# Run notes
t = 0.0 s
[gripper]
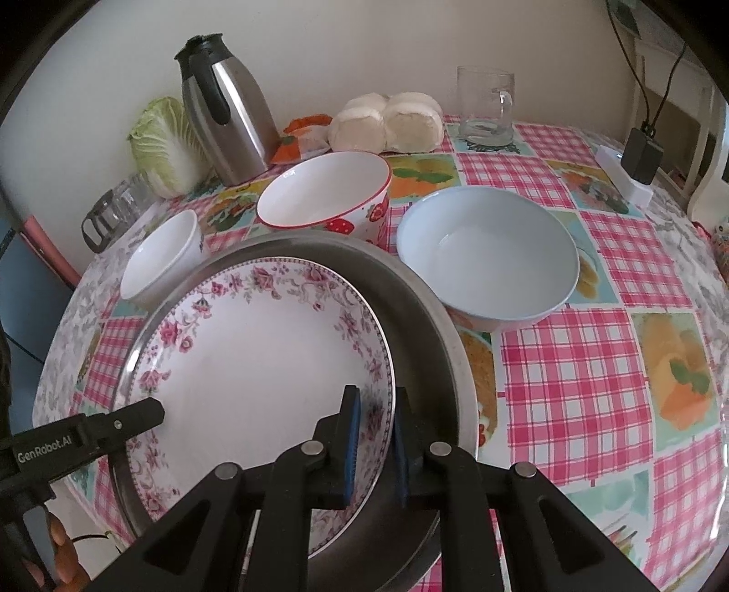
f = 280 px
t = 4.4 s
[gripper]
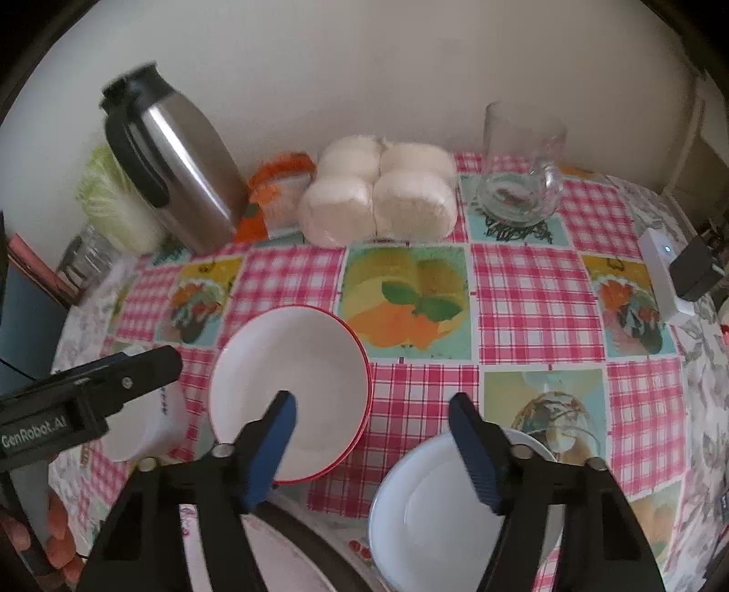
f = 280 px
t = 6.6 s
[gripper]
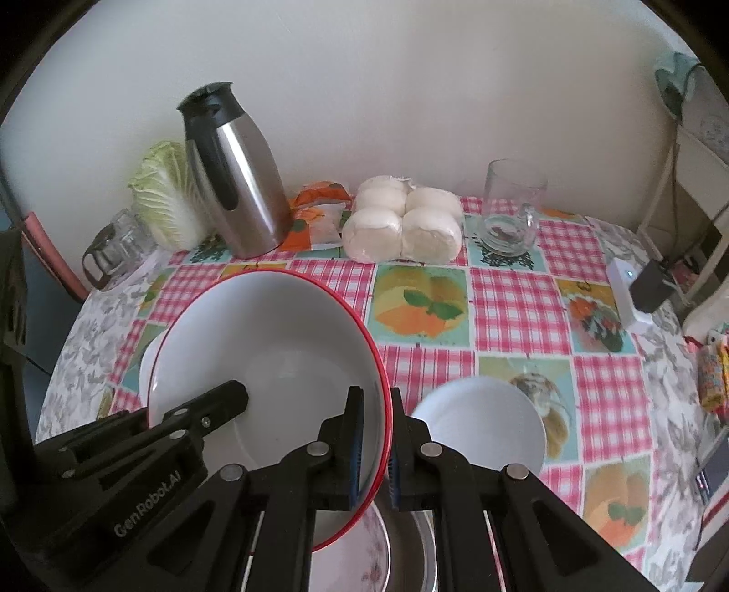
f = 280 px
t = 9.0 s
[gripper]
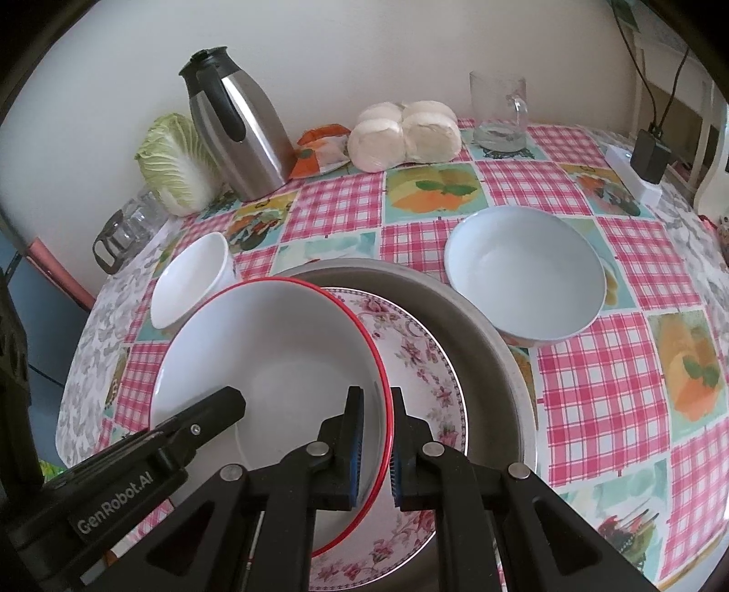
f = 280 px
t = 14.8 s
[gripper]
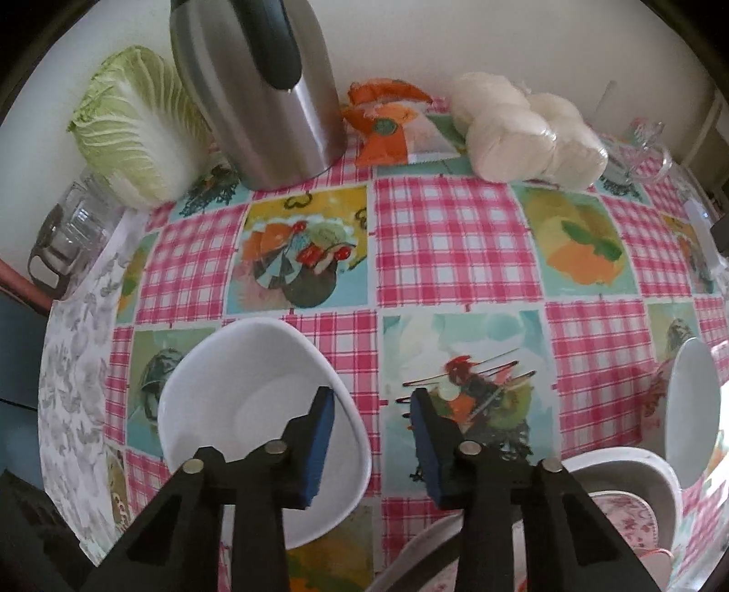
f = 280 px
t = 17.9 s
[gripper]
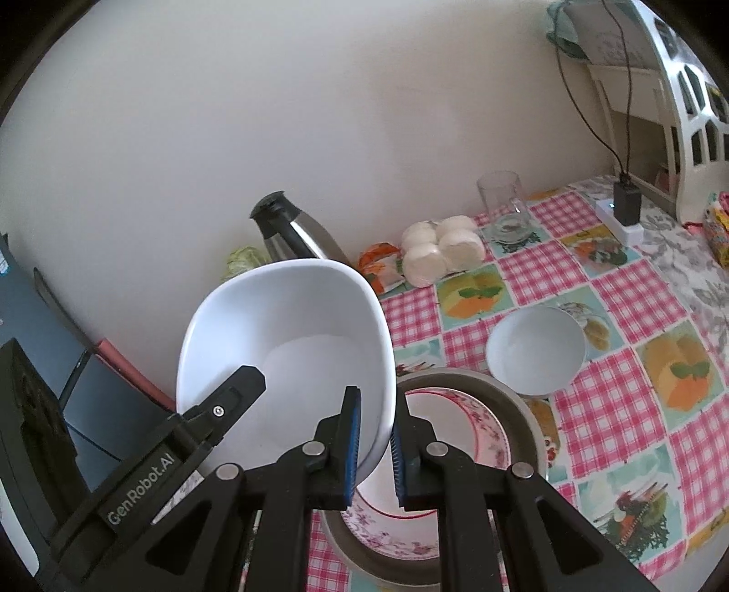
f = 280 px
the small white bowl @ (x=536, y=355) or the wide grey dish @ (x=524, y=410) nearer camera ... the wide grey dish
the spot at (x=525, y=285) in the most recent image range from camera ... 37 cm
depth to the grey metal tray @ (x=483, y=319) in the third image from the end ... 14 cm
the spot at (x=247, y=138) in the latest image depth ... 49 cm
